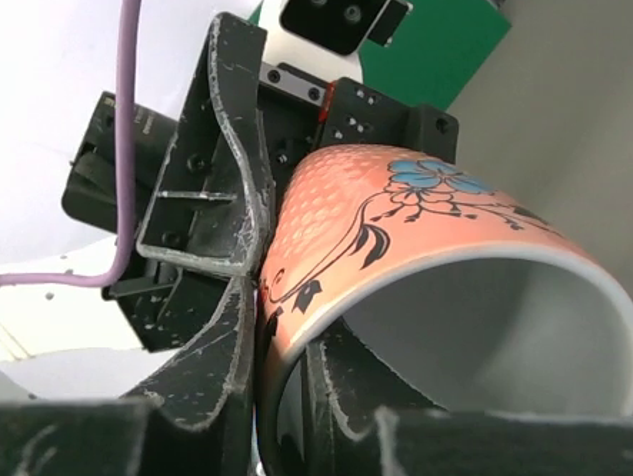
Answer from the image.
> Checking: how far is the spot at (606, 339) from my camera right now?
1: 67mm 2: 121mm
2
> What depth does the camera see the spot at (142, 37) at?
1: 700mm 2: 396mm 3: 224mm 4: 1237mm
1
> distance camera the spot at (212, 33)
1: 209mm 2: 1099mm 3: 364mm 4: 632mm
1
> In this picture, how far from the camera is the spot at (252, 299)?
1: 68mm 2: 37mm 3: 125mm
3
